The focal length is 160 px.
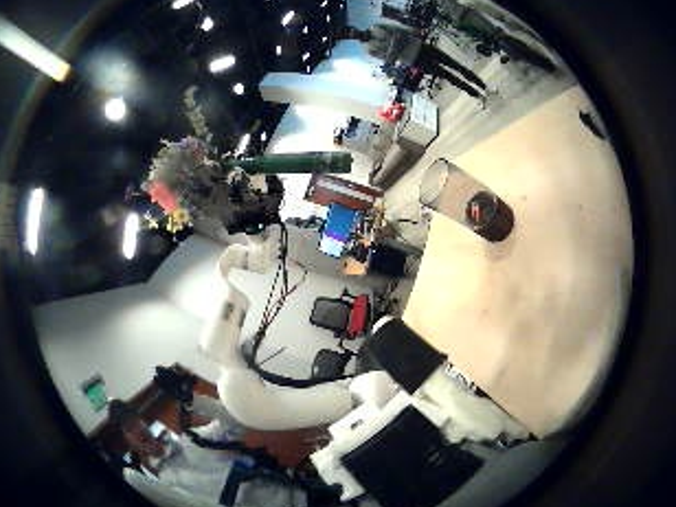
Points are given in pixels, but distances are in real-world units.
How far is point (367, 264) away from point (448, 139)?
208.9 cm

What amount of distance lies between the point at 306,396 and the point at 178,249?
9.956 ft

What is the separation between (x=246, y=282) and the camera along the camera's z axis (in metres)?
2.042

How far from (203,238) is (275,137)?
306.3 centimetres

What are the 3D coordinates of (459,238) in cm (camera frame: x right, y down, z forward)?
(42.6, -5.3, 50.4)

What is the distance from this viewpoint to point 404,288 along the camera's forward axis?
82.53 inches

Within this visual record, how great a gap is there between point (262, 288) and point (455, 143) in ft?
10.235

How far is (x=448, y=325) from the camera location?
436mm

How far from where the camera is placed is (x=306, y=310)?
7.331ft

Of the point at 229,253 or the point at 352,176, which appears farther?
the point at 352,176

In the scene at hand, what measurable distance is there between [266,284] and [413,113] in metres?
3.336

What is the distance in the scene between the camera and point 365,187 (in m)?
4.027

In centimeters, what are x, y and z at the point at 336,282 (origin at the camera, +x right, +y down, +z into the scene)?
(-1.6, 47.9, 275.9)

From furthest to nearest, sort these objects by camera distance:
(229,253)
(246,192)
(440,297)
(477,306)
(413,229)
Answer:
(413,229) → (440,297) → (229,253) → (477,306) → (246,192)

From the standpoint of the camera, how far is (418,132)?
2066mm

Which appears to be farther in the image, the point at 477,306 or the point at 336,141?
the point at 336,141

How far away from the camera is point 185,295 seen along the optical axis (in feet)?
5.005

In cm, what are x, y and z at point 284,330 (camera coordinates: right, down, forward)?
(-66.6, 96.7, 190.5)

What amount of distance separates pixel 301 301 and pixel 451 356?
215.1 cm

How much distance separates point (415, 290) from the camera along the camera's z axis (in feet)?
2.225

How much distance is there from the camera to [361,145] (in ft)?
12.213

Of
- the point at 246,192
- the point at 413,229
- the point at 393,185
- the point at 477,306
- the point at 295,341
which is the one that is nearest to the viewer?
the point at 246,192

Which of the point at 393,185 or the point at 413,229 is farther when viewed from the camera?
the point at 393,185
